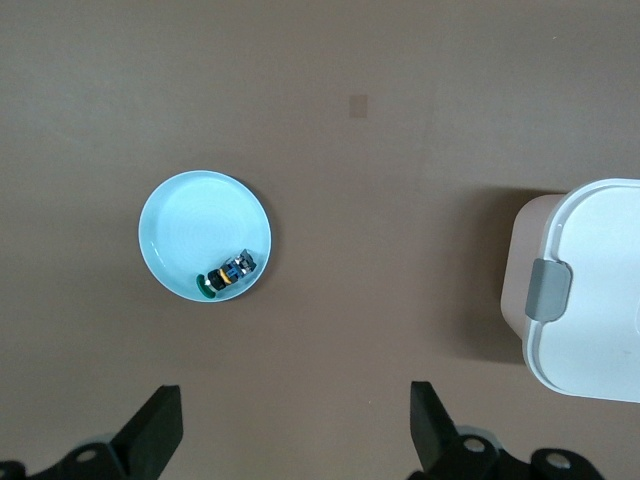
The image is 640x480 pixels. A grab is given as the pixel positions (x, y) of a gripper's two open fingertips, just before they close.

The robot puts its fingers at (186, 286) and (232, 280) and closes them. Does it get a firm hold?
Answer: No

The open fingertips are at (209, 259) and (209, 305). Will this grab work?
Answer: Yes

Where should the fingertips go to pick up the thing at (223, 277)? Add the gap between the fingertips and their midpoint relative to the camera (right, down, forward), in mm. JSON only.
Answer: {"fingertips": [[218, 258], [241, 299]], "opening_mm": 68, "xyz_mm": [-133, 50, 554]}

